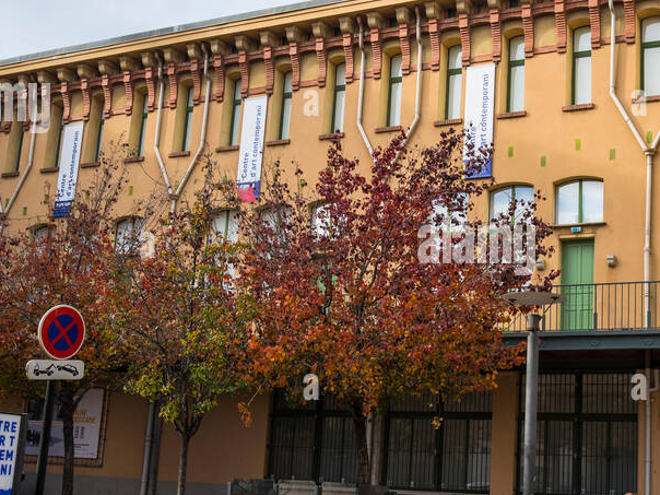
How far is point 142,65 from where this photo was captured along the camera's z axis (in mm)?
31502

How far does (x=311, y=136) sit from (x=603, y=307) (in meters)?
10.3

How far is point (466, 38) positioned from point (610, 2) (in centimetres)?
405

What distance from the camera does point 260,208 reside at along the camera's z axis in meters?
22.5

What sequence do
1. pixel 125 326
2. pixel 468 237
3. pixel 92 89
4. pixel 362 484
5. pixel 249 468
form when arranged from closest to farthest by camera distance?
1. pixel 362 484
2. pixel 125 326
3. pixel 468 237
4. pixel 249 468
5. pixel 92 89

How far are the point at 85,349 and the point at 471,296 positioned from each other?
32.0 ft

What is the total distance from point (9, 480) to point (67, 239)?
13.5 metres

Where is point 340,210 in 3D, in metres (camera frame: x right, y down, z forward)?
(0.24, -0.74, 18.76)

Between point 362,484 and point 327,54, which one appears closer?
point 362,484

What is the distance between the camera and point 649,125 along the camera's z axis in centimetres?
2215

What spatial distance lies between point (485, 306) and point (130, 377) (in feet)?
27.0

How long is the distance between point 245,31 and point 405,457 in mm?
13657

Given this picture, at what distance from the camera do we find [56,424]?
3200 centimetres

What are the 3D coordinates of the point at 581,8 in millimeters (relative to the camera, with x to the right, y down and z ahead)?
(6580, -6280, 23877)

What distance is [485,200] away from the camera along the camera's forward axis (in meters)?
24.1

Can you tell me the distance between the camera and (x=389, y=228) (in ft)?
59.4

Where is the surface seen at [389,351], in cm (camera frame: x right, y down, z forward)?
(111, 192, 1709)

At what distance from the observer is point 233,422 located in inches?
1090

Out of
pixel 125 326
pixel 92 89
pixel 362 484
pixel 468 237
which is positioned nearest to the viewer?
pixel 362 484

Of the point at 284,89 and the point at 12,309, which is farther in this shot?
the point at 284,89

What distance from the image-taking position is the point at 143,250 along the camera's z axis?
26.8m

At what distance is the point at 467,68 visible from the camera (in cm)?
2525

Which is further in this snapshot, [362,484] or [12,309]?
[12,309]
